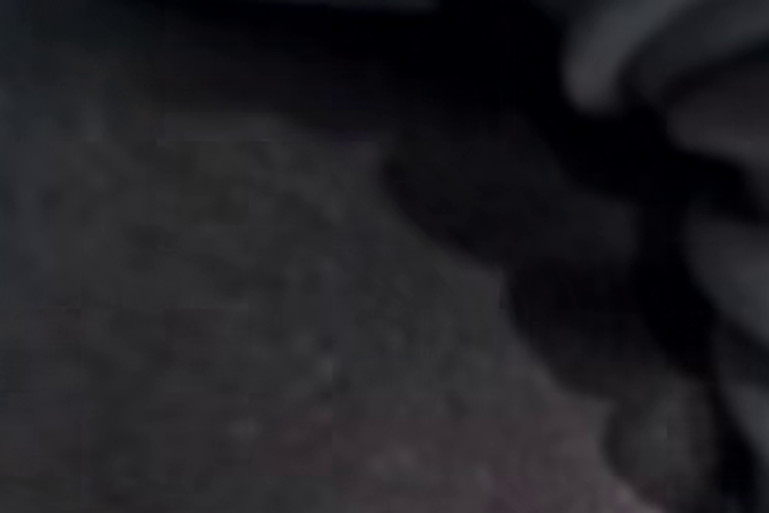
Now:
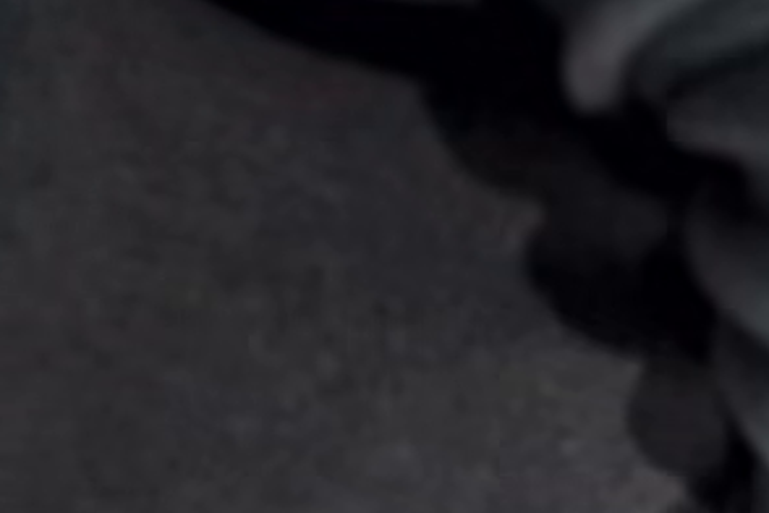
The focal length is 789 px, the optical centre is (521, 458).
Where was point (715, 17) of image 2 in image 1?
on the gripper
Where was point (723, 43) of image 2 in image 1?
on the gripper
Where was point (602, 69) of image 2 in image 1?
on the gripper
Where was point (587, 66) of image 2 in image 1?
on the gripper
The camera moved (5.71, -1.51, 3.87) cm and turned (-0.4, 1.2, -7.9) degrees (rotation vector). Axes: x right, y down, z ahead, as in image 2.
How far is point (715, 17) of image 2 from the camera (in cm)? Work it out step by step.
Same point in image 1: it moves with the camera, so can't triangulate
Estimated depth ≈ 6.3 cm
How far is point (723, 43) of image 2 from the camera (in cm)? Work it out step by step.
Same point in image 1: it moves with the camera, so can't triangulate
Estimated depth ≈ 6.5 cm
